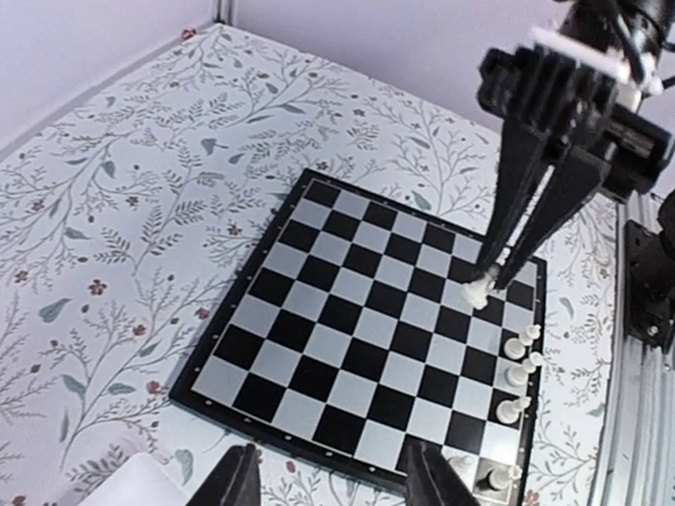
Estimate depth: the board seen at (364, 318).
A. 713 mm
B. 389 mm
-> B
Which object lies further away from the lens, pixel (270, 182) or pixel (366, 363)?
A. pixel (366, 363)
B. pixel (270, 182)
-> B
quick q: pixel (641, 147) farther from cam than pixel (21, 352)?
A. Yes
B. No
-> B
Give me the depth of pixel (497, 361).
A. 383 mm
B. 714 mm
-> A
